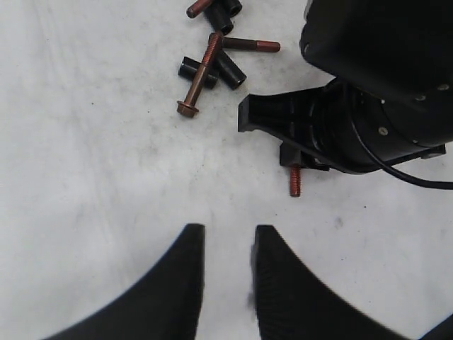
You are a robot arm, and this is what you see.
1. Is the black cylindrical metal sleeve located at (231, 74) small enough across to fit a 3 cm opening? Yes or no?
Yes
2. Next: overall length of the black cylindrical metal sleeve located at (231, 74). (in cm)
3
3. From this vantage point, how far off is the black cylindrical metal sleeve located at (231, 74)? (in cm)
31
